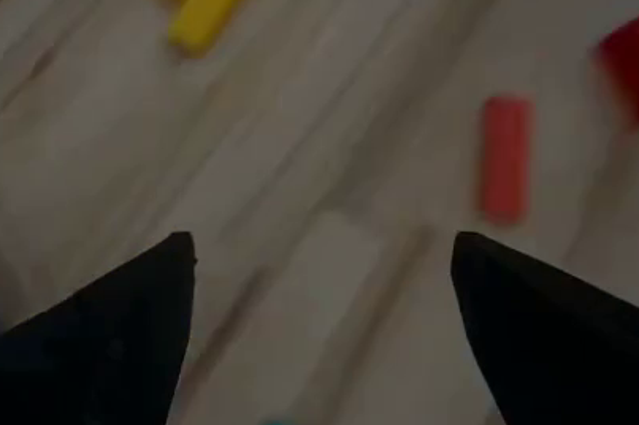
From end to end, how long is the red block at (506,110)? No need to be exact.
Answer:
Approx. 8 centimeters
Does the red block at (506,110) have a width larger than 4 centimeters? (yes/no)
Answer:
No
